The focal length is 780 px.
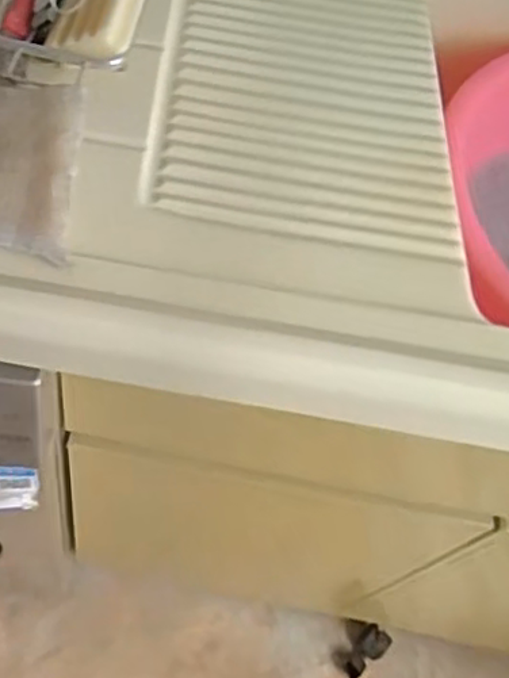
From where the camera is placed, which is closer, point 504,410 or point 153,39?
point 504,410

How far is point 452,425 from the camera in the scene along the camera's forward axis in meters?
0.472

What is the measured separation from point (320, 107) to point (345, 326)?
0.607ft

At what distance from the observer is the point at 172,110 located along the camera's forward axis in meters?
0.529

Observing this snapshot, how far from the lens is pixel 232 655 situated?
1200 mm

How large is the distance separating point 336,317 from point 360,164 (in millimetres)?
129

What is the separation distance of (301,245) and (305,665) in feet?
2.866

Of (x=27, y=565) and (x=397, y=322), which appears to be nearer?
(x=397, y=322)

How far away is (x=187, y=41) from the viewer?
1.867 ft

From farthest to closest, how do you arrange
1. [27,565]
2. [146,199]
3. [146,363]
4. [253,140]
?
[27,565], [253,140], [146,199], [146,363]

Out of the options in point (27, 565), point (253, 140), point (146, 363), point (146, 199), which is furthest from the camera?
point (27, 565)

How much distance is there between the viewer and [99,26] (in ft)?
1.558

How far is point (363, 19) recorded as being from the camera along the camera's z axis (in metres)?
0.612

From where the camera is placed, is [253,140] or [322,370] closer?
[322,370]

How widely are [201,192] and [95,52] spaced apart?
0.386 feet

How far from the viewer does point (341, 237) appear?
0.510 m

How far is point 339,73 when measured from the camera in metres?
0.583

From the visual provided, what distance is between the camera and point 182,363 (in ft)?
1.451

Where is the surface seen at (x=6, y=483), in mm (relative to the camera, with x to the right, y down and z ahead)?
(-196, 110, 631)

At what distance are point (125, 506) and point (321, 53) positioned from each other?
2.649 ft

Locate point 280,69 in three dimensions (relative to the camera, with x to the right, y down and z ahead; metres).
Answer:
(0.022, -0.206, 0.579)

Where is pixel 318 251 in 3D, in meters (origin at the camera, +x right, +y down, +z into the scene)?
(0.039, -0.057, 0.500)

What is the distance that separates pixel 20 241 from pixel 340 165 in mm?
226
